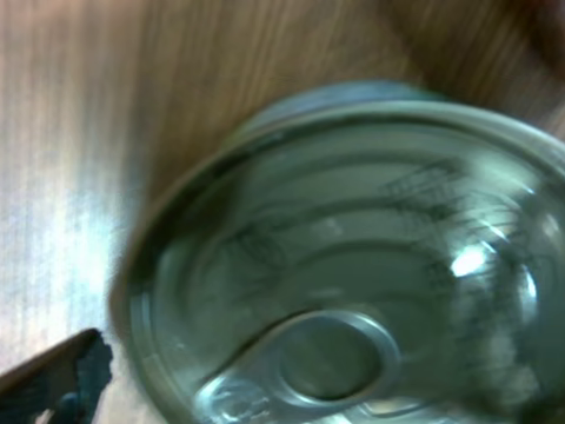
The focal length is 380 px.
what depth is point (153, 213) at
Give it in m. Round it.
0.09 m

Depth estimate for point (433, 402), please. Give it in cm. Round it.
9 cm

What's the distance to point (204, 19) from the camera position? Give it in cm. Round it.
7 cm

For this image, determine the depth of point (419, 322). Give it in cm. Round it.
9 cm

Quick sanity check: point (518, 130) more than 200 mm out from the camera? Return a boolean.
false

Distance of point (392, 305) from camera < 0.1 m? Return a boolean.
true

